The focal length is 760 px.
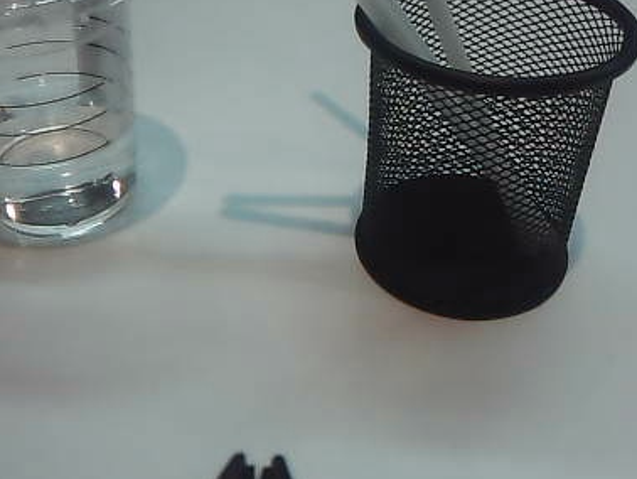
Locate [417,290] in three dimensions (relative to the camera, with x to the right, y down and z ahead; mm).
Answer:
(36, 19, 282)

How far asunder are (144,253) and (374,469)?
126mm

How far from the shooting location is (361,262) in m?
0.30

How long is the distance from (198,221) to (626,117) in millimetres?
222

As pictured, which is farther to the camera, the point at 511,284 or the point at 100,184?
the point at 100,184

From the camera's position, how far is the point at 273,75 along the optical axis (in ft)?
1.34

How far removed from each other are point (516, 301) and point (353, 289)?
0.197 feet

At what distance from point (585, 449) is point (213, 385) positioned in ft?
0.39

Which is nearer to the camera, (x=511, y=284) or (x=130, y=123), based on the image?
(x=511, y=284)

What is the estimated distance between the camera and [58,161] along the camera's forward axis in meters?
0.28

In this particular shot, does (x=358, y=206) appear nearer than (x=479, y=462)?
No

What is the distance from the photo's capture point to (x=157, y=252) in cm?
30.5

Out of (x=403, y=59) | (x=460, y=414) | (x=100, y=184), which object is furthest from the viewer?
(x=100, y=184)

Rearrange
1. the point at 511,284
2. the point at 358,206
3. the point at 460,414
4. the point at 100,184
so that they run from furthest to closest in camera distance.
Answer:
the point at 358,206, the point at 100,184, the point at 511,284, the point at 460,414

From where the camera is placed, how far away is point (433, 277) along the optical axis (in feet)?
0.90

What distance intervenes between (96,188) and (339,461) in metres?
0.14

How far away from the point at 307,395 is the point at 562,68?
14.2 cm

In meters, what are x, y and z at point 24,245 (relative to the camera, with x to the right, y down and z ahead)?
(-0.116, 0.002, 0.306)

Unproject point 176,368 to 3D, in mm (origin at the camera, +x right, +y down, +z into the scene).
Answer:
(-48, 43, 262)

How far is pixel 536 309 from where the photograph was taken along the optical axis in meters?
0.28

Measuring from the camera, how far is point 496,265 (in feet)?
0.88

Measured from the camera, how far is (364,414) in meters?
0.25

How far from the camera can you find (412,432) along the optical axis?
0.804ft
